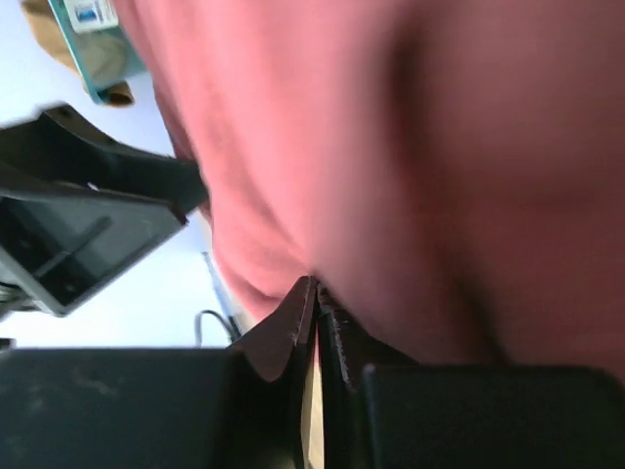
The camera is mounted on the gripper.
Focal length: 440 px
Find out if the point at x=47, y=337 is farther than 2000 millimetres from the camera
No.

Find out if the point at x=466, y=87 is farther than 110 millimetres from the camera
No.

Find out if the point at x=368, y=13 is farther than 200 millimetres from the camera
No.

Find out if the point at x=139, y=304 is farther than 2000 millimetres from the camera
No.

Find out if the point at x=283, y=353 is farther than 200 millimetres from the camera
No.

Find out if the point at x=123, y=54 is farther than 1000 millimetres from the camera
No.

